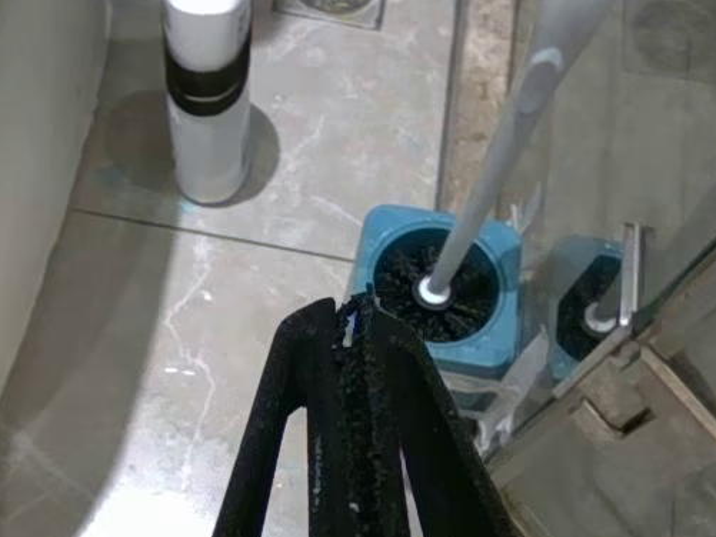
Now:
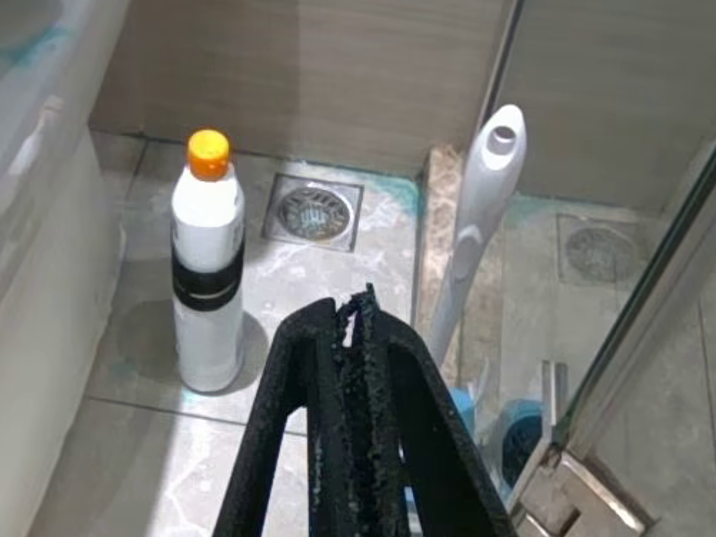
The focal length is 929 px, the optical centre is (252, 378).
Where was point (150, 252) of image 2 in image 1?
[142, 30]
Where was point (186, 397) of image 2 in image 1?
[185, 210]
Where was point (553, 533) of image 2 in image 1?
[616, 427]
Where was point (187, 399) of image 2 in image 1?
[187, 211]
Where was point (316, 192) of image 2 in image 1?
out of view
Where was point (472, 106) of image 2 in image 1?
out of view
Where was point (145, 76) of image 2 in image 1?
out of view
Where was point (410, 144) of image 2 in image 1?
out of view
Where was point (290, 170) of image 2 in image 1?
out of view
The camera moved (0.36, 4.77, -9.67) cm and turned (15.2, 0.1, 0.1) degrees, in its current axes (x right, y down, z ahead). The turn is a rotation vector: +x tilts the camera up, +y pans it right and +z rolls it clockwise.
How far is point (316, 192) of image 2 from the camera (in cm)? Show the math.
Same point in image 1: out of view, so can't triangulate
Depth by eye ≈ 104.5 cm
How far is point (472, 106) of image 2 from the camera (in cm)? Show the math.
Same point in image 1: out of view, so can't triangulate
Depth by eye ≈ 96.8 cm
